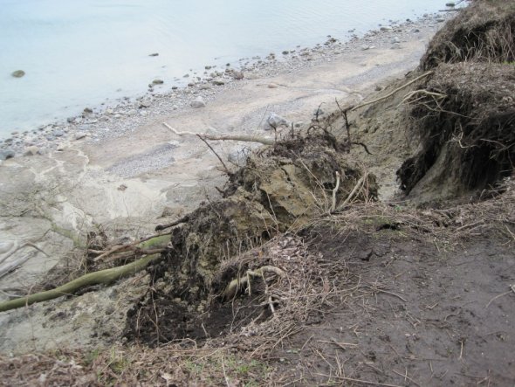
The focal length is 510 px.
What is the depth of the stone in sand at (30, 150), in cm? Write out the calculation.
Edge pixels: (24, 151), (38, 150)
Physical size ≈ 30.7 cm
Apparent size = √((38 − 24)² + (151 − 150)²) = 14 px
Depth = focal length × physical size / apparent size = 510 × 30.7 / 14 = 1118.4 cm
